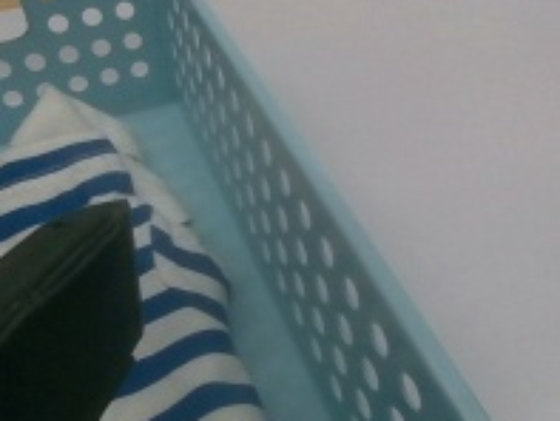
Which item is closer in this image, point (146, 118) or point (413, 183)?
point (413, 183)

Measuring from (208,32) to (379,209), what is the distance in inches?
4.14

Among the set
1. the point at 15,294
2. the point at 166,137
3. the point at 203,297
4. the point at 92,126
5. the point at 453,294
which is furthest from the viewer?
the point at 166,137

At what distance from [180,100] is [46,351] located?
0.834ft

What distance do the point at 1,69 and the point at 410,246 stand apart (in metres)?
0.198

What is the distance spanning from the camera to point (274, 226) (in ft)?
0.686

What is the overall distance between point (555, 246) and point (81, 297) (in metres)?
0.223

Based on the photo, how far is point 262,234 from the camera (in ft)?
0.748

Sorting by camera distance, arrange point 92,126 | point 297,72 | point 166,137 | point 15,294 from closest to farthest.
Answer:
point 15,294 → point 92,126 → point 166,137 → point 297,72

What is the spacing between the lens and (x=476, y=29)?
14.53 inches

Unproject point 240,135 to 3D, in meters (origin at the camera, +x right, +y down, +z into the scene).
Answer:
(-0.013, -0.027, 0.220)

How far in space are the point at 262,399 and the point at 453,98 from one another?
19.3 centimetres

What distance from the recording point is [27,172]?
0.785ft

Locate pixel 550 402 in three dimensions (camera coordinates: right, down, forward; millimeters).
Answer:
(93, 66, 206)

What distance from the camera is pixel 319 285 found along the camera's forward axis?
181mm

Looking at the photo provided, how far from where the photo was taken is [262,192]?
0.699 ft

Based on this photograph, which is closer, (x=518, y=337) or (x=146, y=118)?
(x=518, y=337)

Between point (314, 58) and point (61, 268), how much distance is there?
11.69 inches

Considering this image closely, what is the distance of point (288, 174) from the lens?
7.17 inches

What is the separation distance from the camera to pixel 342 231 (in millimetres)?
155

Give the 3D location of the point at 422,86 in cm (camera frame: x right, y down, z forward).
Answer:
(7.8, -6.8, 33.1)

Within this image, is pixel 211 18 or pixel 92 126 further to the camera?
pixel 92 126

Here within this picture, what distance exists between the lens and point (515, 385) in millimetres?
211
